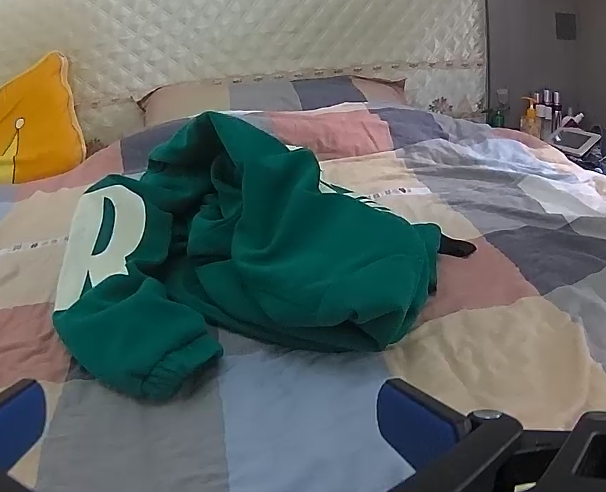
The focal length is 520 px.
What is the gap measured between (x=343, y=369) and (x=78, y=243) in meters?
0.354

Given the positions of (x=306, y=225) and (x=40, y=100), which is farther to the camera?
(x=40, y=100)

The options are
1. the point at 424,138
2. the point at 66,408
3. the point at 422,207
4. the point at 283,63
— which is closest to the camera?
the point at 66,408

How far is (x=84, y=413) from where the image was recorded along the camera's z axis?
38.2 centimetres

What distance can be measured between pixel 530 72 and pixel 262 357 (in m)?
1.543

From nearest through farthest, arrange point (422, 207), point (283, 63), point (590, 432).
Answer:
1. point (590, 432)
2. point (422, 207)
3. point (283, 63)

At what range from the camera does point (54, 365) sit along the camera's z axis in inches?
17.80

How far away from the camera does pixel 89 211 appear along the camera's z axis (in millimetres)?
593

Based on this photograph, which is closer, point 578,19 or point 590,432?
point 590,432

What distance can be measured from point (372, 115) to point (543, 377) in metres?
0.832

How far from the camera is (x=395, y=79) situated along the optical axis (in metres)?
1.431

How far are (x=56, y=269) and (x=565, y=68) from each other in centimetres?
169.4

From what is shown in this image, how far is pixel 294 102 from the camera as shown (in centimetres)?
123.9

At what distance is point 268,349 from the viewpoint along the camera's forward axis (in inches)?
17.16

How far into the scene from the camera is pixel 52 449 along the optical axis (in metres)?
0.343

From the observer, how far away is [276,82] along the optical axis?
1.334 m

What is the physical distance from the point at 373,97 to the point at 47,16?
0.923 m

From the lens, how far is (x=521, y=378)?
1.352ft

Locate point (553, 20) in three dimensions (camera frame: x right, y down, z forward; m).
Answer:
(0.879, -0.753, 1.496)

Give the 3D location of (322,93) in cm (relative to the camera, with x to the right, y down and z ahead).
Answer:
(5.9, -39.1, 129.9)

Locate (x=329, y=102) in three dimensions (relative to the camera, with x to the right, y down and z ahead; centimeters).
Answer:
(7.2, -35.5, 125.2)

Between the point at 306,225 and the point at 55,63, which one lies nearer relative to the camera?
the point at 306,225

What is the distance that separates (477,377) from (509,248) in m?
0.350
